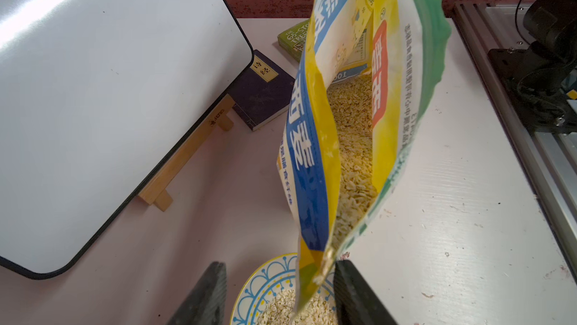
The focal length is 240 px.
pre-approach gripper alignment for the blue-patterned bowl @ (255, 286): Left 2.5 cm / down 14.1 cm.
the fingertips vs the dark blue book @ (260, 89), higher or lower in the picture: Lower.
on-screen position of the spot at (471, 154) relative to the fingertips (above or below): Above.
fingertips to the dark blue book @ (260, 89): 40.7 cm.
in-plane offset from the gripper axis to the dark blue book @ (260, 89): Left 4.0 cm / down 5.3 cm.
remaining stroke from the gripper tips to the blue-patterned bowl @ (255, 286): 8.5 cm.
